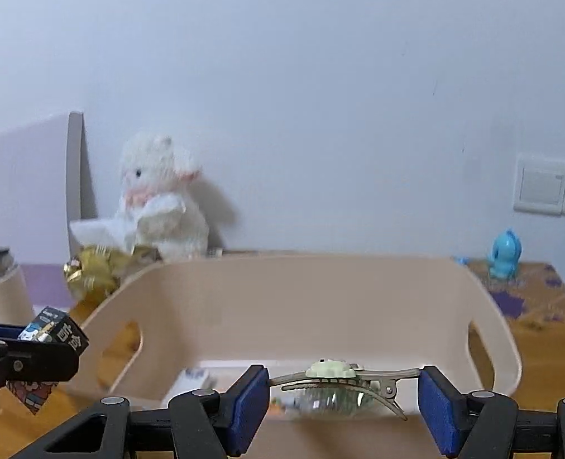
farther object (the blue toy at (504, 259) | the box at (52, 332)):
The blue toy
depth order point (166, 109) vs point (482, 345) - farther:
Point (166, 109)
the box at (52, 332) / the blue toy at (504, 259) distance:
22.2 in
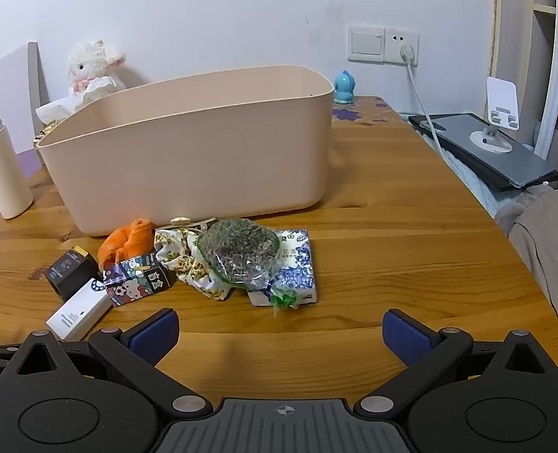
farther object (the blue-and-white patterned box at (297, 266) | point (86, 197)):
Point (86, 197)
depth order point (486, 157) vs point (238, 148) - farther:
Point (486, 157)
the blue-and-white patterned box at (297, 266) / point (238, 148) distance:
4.2 in
